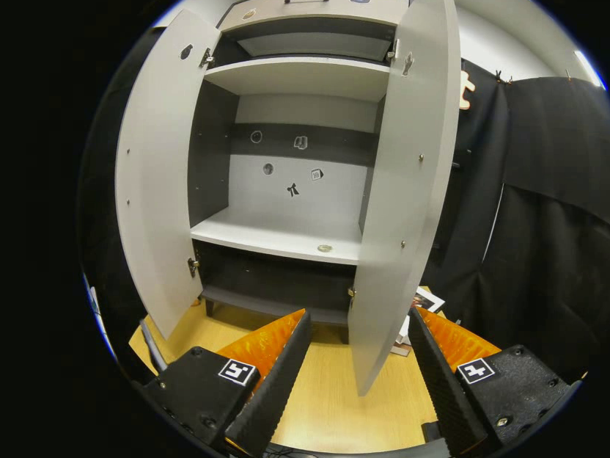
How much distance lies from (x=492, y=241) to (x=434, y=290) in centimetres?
46.8

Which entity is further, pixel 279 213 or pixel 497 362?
pixel 279 213

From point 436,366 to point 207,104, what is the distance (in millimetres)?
691

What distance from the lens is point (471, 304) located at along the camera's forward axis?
0.932 m

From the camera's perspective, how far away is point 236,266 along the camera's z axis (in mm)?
707

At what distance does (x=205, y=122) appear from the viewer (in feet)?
1.596

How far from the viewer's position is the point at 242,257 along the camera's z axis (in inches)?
29.35

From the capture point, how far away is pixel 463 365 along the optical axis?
0.181 ft

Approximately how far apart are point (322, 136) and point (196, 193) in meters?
0.414

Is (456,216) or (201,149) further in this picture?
(456,216)

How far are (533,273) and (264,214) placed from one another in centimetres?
120.6

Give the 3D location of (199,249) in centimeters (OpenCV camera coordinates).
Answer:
(-32.0, 6.2, 59.8)

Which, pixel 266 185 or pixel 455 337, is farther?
pixel 266 185

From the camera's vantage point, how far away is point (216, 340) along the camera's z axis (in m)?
0.531

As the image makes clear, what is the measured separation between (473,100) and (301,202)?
1.061 m

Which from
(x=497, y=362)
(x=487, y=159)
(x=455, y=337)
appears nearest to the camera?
(x=497, y=362)

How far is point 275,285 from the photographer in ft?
2.126

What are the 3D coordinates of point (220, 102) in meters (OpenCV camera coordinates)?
(-0.285, -0.420, 0.503)

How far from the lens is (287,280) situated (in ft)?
2.200

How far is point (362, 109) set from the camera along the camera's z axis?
56.1 centimetres

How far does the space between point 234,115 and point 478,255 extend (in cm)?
137.7

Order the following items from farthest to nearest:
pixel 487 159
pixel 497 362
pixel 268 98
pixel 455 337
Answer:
pixel 487 159, pixel 268 98, pixel 455 337, pixel 497 362

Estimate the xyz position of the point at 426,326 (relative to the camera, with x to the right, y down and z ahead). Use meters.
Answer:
(0.068, 0.066, 0.103)
